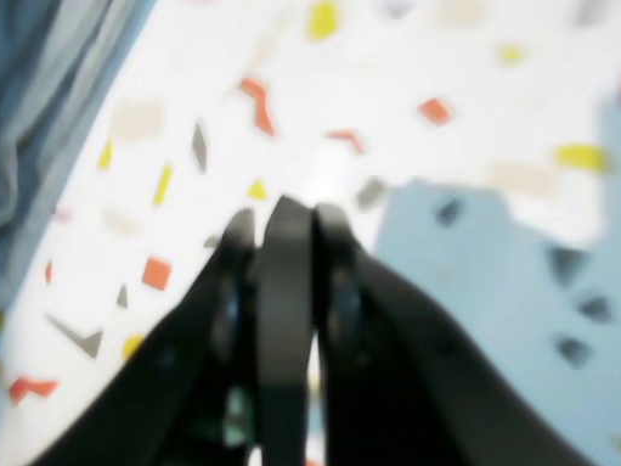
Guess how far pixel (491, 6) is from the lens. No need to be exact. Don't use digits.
Seventeen centimetres.
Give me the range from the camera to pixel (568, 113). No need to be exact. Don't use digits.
Seventeen centimetres.
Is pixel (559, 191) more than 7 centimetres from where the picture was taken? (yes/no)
Yes.
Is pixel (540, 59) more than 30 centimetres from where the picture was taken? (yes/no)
No.
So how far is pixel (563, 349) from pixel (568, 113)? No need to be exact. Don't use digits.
Six centimetres.
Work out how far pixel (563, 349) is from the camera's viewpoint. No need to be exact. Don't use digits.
Sixteen centimetres.
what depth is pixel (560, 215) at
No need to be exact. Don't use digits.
Seventeen centimetres.
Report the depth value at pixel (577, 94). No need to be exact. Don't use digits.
Sixteen centimetres.
